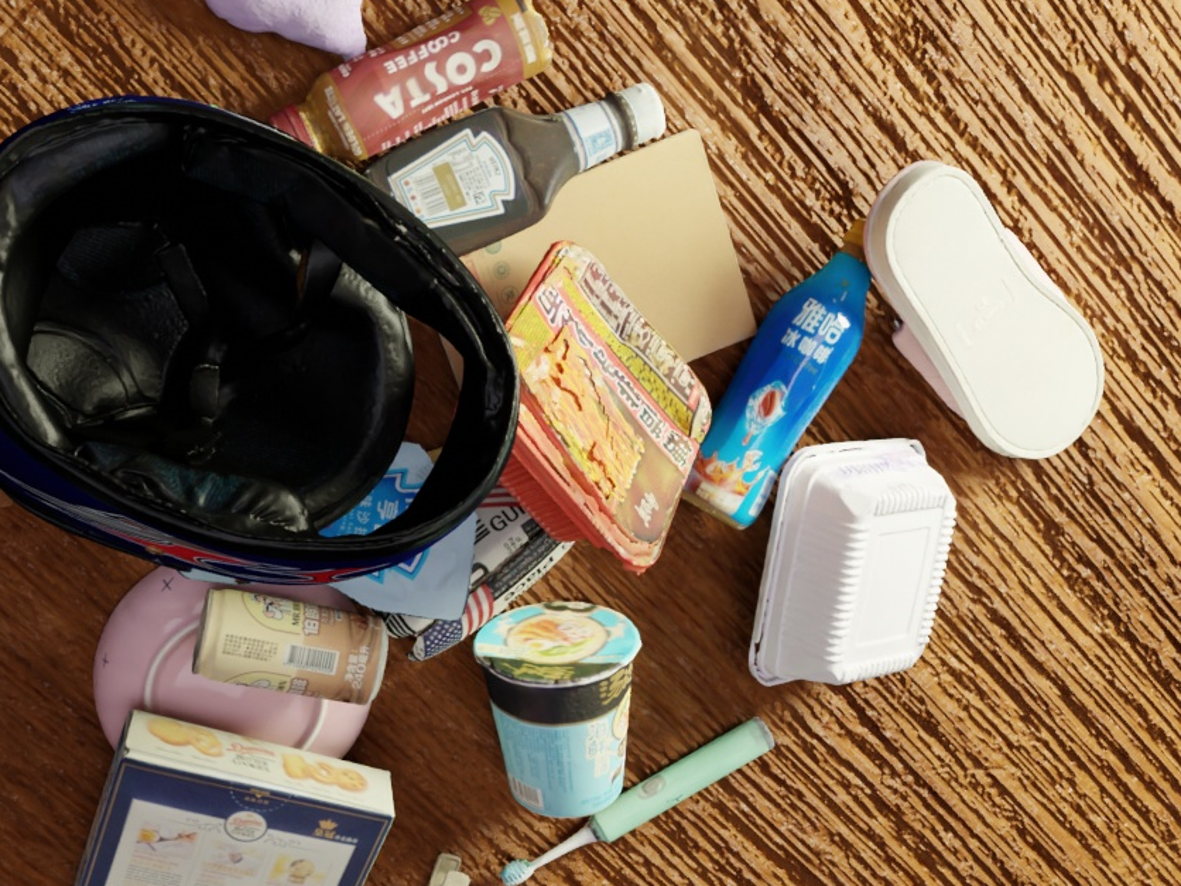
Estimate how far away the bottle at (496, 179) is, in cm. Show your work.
Endpoints: (406, 208), (659, 97)
True span: about 17.5 cm
Apparent span = sqrt((659 - 406)^2 + (208 - 97)^2) = 276 px
Focal length: about 1300 px
Depth = focal length * true span / apparent span = 1300 * 17.5 / 276 = 82.4 cm
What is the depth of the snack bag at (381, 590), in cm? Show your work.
Endpoints: (189, 569), (452, 617)
True span: about 17.2 cm
Apparent span = sqrt((452 - 189)^2 + (617 - 569)^2) = 267 px
Depth = focal length * true span / apparent span = 1300 * 17.2 / 267 = 83.7 cm
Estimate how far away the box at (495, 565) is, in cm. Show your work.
Endpoints: (533, 517), (411, 660)
True span: about 12.7 cm
Apparent span = sqrt((533 - 411)^2 + (660 - 517)^2) = 188 px
Depth = focal length * true span / apparent span = 1300 * 12.7 / 188 = 87.8 cm
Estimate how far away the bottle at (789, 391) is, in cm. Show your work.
Endpoints: (863, 221), (693, 504)
True span: about 22.2 cm
Apparent span = sqrt((863 - 693)^2 + (504 - 221)^2) = 330 px
Depth = focal length * true span / apparent span = 1300 * 22.2 / 330 = 87.5 cm
